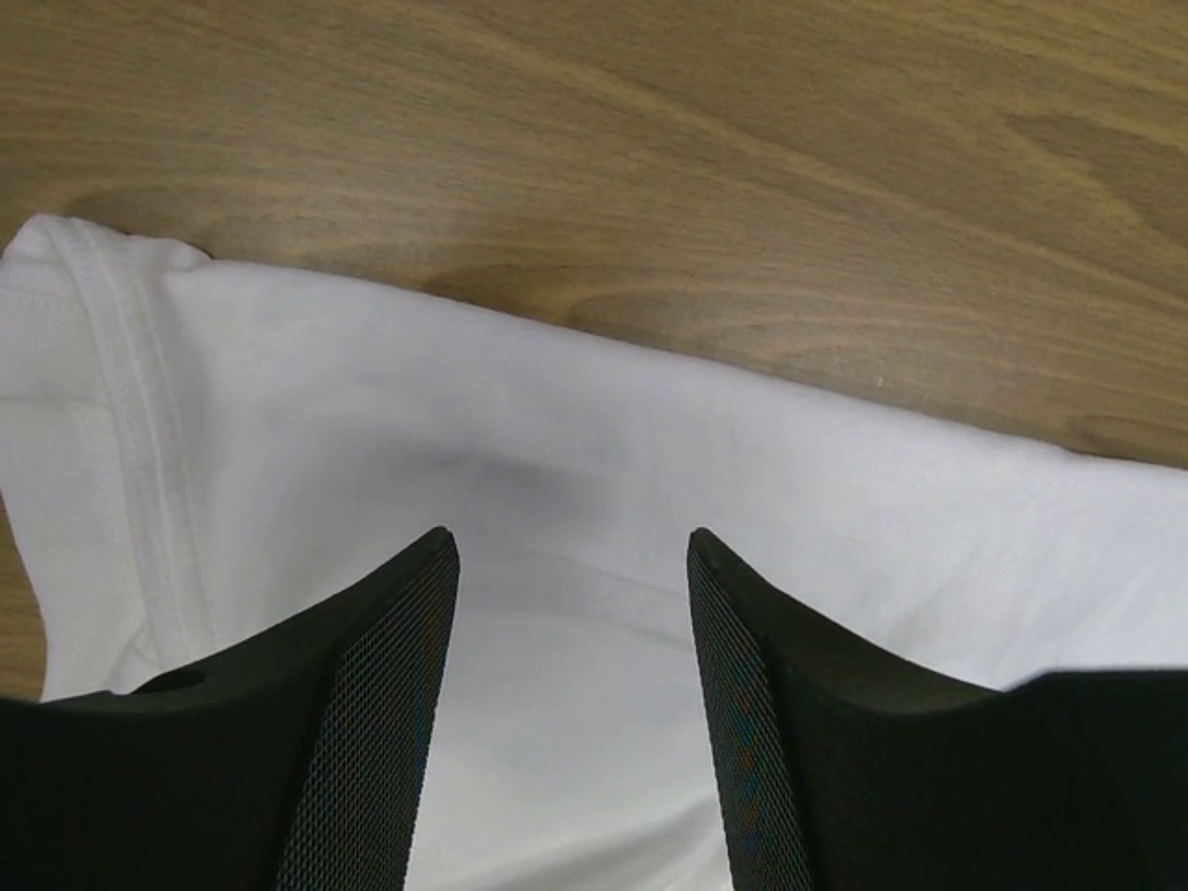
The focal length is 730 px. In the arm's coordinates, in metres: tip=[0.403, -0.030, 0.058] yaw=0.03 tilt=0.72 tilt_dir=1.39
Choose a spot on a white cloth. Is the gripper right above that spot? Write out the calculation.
White cloth: at (229, 435)
Going straight down, the gripper lands at: (545, 499)
Offset right in the image ≈ -0.075 m
Offset up in the image ≈ 0.019 m
Image right, in the arm's axes = (cos(yaw), sin(yaw)) = (cos(0.03), sin(0.03)) = (1.000, 0.030)
Image up, in the arm's axes = (-sin(yaw), cos(yaw)) = (-0.030, 1.000)
Move = offset right × image right + offset up × image up = -0.075 × (1.000, 0.030) + 0.019 × (-0.030, 1.000) = (-0.076, 0.017) m
Target = tip + move = (0.403, -0.030) + (-0.076, 0.017) = (0.327, -0.013) m
Length of the move = √((-0.076)² + 0.017²) = 0.078 m
Lined up (within 0.02 m)? 0.078 ≥ 0.02, so no
